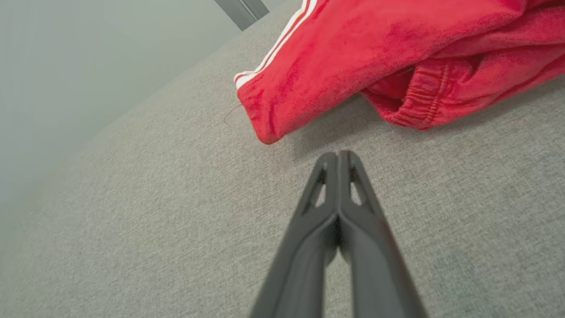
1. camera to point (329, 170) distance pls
Around 9.2 centimeters.
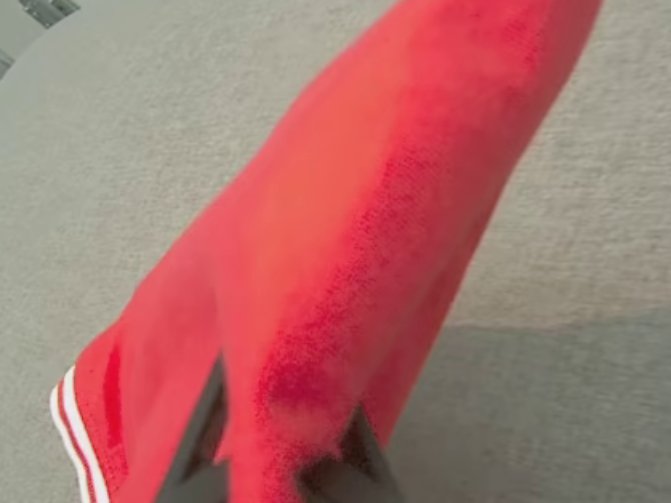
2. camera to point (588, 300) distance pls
Around 19.6 centimeters.
